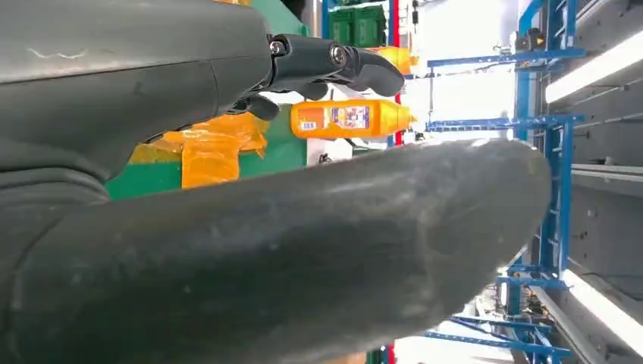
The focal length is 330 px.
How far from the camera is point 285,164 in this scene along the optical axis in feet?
2.280

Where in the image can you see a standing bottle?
(349, 118)

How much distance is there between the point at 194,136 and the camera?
408mm
